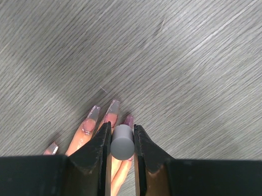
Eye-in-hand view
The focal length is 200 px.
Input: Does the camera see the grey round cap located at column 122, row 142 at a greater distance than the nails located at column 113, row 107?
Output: nope
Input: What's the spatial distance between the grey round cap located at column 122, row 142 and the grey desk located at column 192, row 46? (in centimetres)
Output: 9.6 centimetres
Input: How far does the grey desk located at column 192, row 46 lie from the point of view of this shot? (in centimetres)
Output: 16.0 centimetres
